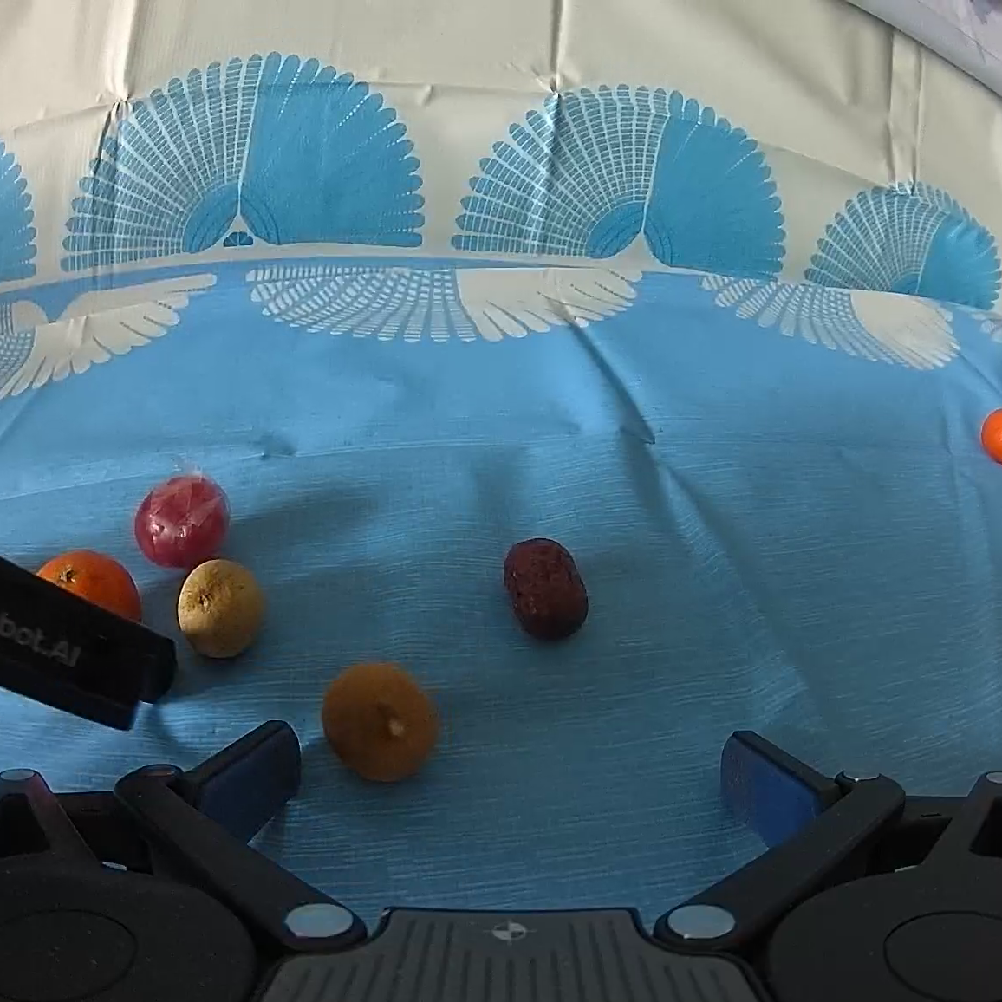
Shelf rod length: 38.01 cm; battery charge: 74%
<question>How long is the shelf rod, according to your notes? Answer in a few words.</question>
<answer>38.01 cm</answer>
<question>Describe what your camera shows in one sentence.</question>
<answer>Several small round fruits and a pinkish-red wrapped ball lie on a blue and cream cloth with fan patterns, in front of an open black gripper.</answer>
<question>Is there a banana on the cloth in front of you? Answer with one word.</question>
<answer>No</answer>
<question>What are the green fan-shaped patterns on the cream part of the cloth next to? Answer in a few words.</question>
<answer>The fans there are blue, beside the blue area.</answer>
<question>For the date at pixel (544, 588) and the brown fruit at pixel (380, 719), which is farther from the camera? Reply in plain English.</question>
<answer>Checking the date at pixel (544, 588) against the brown fruit at pixel (380, 719), the farther from the camera turns out to be the date.</answer>
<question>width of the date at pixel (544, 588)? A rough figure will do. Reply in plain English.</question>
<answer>The span of the date at pixel (544, 588) from edge to edge is 2 centimetres.</answer>
